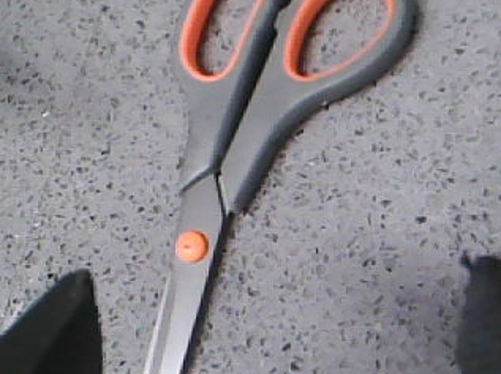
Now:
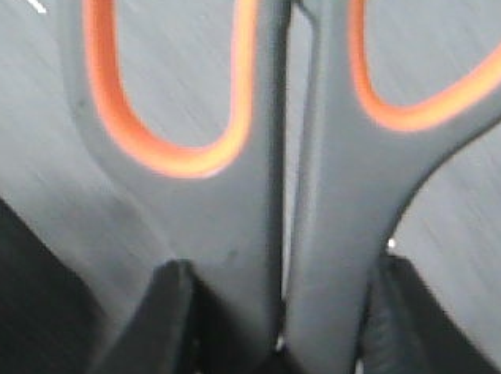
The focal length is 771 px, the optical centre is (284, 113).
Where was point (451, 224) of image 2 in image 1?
out of view
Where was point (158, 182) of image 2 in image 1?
moved
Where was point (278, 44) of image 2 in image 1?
moved
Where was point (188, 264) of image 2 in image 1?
on the gripper
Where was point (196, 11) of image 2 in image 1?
out of view
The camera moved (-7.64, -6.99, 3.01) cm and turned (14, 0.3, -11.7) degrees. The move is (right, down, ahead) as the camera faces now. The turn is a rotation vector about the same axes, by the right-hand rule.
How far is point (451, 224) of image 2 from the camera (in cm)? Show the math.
Same point in image 1: out of view, so can't triangulate
Depth by eye ≈ 29.4 cm
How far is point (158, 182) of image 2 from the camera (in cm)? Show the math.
Same point in image 1: it moved, so can't triangulate
Depth by eye ≈ 11.1 cm
